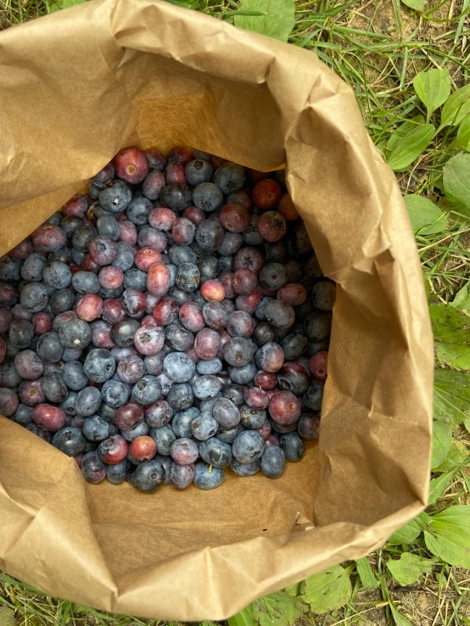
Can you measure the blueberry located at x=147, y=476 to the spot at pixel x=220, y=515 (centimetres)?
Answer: My estimate is 3.7 cm.
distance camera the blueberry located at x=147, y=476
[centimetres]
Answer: Looks like 37.0 cm.
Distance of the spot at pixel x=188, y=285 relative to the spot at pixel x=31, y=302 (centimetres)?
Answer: 7.3 cm
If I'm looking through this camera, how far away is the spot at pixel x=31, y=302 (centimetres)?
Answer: Close to 38.5 cm.
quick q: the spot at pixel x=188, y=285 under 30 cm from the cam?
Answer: nope
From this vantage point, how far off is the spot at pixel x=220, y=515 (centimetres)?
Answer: Depth: 36.2 cm.
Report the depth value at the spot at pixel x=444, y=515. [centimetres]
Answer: 40.3 cm.
